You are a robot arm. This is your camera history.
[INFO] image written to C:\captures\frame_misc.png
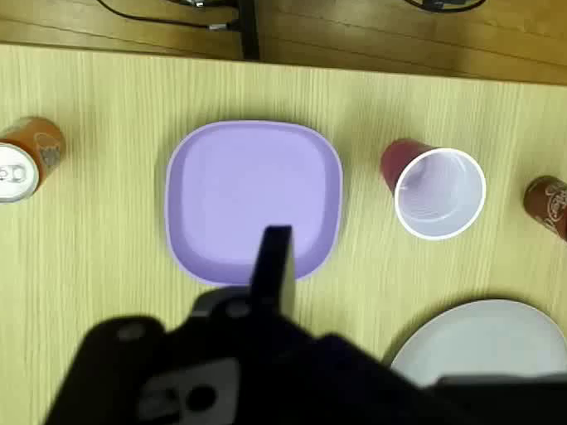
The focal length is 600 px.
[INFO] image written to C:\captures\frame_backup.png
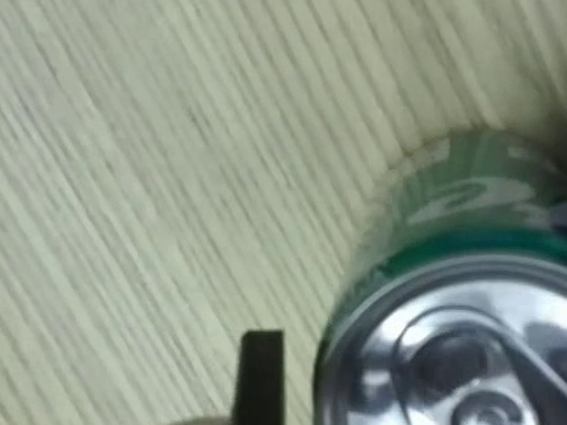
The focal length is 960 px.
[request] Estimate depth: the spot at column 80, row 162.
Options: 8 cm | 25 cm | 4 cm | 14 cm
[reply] 25 cm
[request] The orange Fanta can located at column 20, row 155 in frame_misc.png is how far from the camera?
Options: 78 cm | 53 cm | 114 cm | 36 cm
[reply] 53 cm
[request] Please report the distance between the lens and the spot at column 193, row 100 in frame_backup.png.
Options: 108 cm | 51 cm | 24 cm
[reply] 24 cm
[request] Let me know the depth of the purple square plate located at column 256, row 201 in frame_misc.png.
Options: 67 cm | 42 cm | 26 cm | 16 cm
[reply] 67 cm
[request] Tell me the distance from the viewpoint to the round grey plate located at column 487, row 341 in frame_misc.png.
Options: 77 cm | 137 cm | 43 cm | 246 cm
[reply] 77 cm
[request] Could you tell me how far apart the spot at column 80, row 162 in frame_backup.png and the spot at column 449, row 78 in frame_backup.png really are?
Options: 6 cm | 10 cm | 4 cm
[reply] 10 cm
